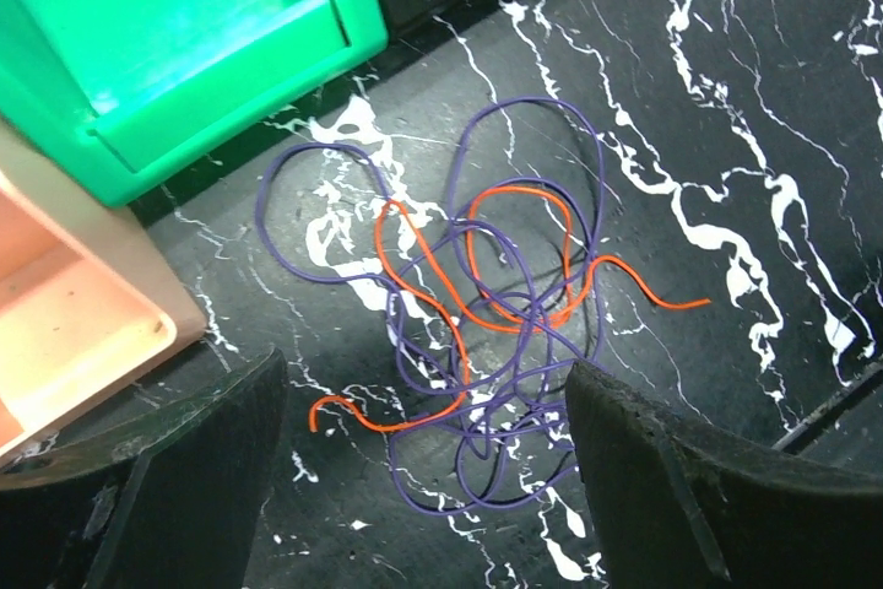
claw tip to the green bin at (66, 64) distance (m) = 0.189
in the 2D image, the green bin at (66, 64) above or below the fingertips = above
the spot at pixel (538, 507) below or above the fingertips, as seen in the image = below
